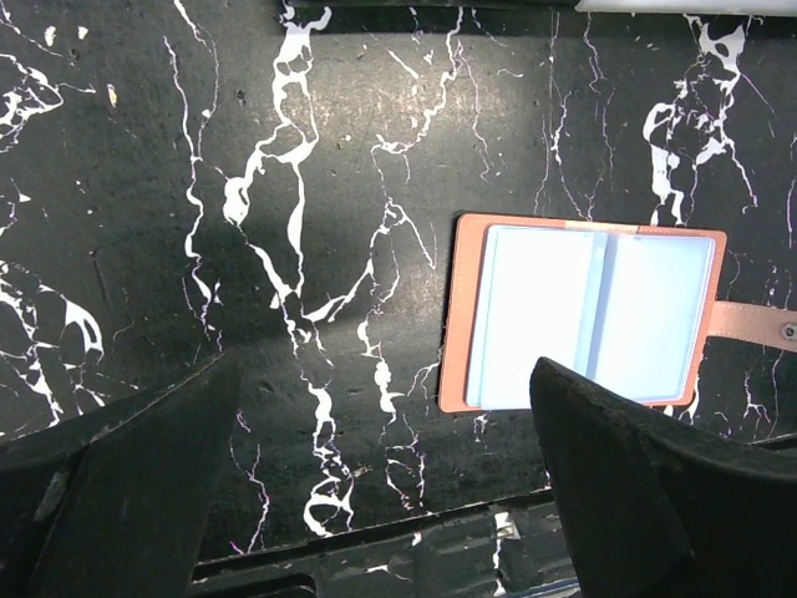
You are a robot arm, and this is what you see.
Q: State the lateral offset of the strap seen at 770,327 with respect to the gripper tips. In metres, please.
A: 0.213 to the right
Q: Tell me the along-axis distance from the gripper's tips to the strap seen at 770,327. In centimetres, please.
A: 8.2
